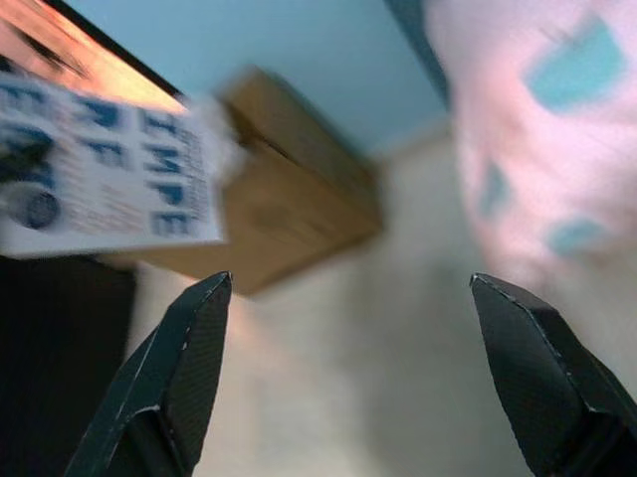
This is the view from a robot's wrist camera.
The estimated depth of pixel (x=211, y=381) from the camera is nine centimetres.
The direct distance between pixel (x=435, y=242) and pixel (x=326, y=442) works out to forty-seven centimetres.
From where the picture was taken, pixel (x=435, y=242) is about eighty-eight centimetres away.
The range from the camera to pixel (x=326, y=442) is seventy-nine centimetres.
The distance of pixel (x=211, y=349) from pixel (x=258, y=275) is about eighty centimetres.
Depth-wise, of pixel (x=509, y=358) and pixel (x=150, y=434), the nearer is pixel (x=150, y=434).
